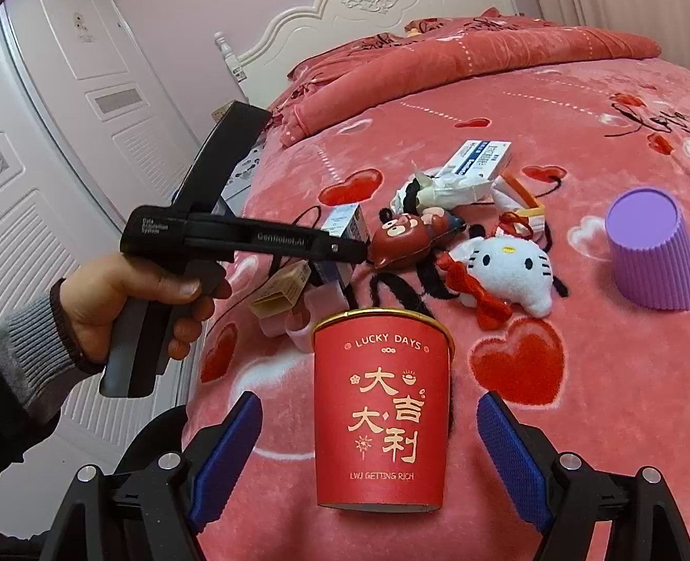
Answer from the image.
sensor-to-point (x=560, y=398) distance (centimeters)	12.5
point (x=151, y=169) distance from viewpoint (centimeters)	114.5
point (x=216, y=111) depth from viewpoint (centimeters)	164.4
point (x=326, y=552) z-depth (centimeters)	11.3
